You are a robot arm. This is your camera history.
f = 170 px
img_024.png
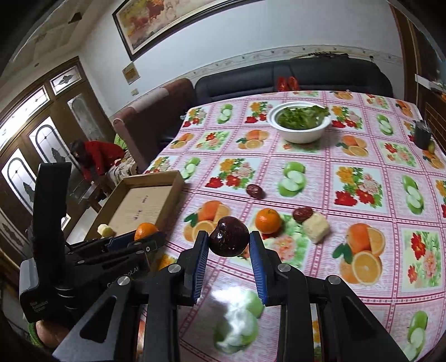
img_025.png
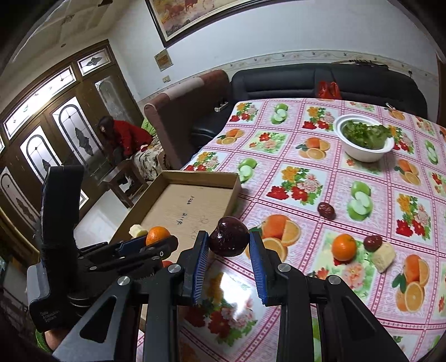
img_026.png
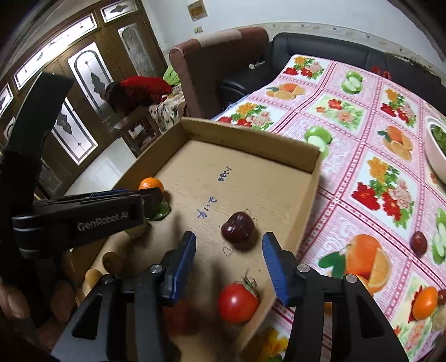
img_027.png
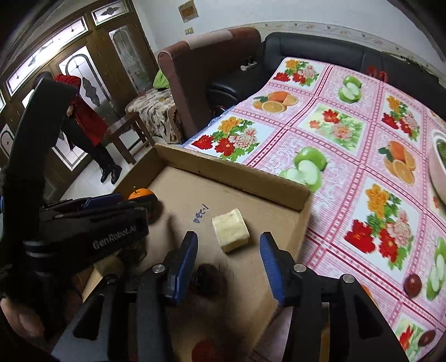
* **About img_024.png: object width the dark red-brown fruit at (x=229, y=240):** 1.0 inches
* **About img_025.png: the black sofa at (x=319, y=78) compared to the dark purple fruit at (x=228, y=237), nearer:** the dark purple fruit
